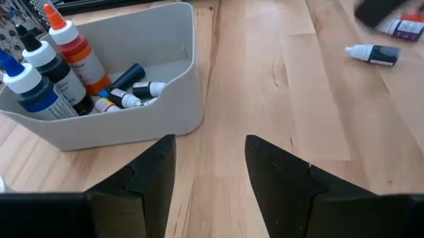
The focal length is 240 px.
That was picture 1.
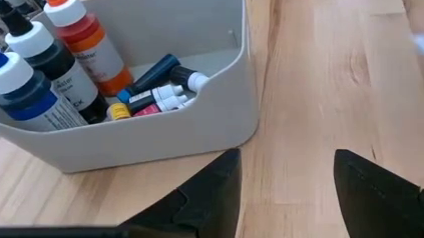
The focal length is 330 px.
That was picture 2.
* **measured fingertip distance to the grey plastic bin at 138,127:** 15cm
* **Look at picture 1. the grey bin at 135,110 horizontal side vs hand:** left
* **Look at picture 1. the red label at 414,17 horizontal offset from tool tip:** right 25cm
